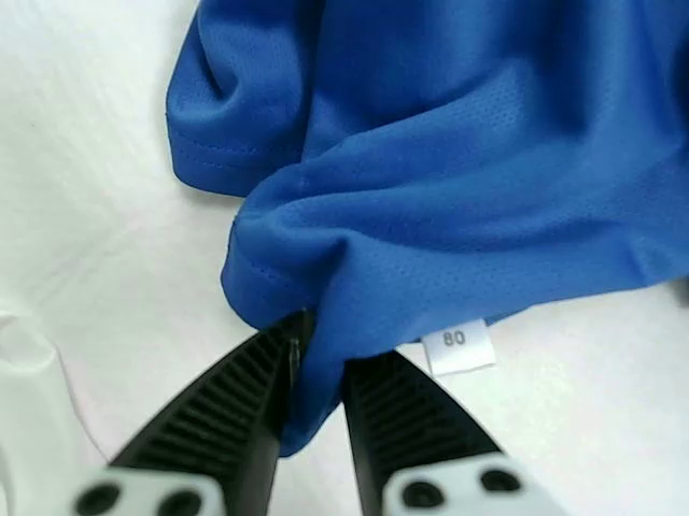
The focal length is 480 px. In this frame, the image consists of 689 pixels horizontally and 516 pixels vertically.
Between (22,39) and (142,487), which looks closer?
(142,487)

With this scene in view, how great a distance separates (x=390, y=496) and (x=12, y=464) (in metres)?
0.230

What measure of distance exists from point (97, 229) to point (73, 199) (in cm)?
1.4

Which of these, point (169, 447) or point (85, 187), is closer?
point (169, 447)

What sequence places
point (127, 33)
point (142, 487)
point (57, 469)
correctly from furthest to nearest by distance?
1. point (57, 469)
2. point (127, 33)
3. point (142, 487)

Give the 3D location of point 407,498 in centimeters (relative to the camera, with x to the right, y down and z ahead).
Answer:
(1.0, 3.6, 7.4)

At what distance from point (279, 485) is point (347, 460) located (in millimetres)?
33

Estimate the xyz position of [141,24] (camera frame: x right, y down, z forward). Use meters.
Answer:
(-0.069, -0.080, 0.167)

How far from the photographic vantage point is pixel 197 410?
9.3 centimetres

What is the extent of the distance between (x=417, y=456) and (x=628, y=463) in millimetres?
142

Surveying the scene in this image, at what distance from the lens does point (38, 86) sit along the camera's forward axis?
6.97 inches

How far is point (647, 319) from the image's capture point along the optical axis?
0.553 ft

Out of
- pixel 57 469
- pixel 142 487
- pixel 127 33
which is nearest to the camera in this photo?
pixel 142 487

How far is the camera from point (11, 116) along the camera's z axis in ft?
0.595

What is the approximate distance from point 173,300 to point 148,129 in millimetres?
65

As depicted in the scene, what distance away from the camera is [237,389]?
10.0 cm

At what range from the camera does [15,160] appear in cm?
18.5

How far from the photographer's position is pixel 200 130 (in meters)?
0.153

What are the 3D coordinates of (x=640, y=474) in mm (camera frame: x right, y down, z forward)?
(111, 81, 183)

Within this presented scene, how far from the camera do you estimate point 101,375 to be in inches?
8.05

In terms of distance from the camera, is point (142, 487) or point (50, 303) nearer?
point (142, 487)

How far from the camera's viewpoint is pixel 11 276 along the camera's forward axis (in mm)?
198

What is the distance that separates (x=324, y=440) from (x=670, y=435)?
12.9 centimetres
